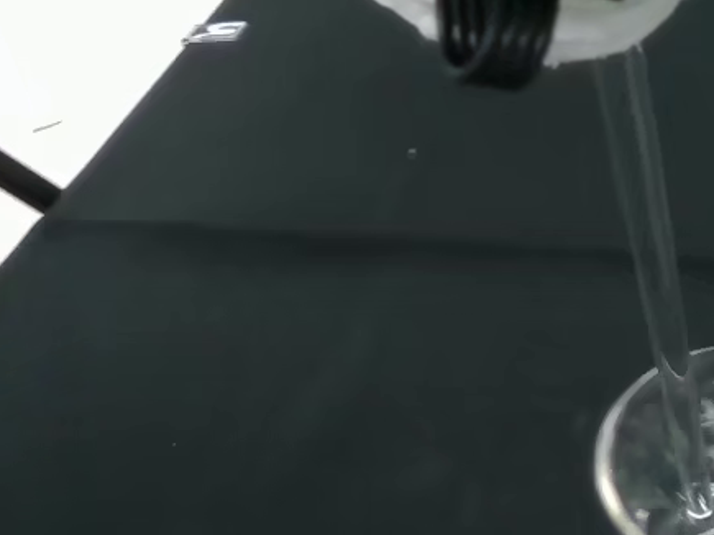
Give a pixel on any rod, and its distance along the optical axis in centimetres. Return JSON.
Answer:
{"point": [650, 255], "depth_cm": 41.2}
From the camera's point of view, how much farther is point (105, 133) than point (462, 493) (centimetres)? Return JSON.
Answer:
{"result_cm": 182.3}
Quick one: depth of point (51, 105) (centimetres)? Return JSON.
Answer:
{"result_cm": 238.1}
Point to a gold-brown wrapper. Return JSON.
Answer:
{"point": null}
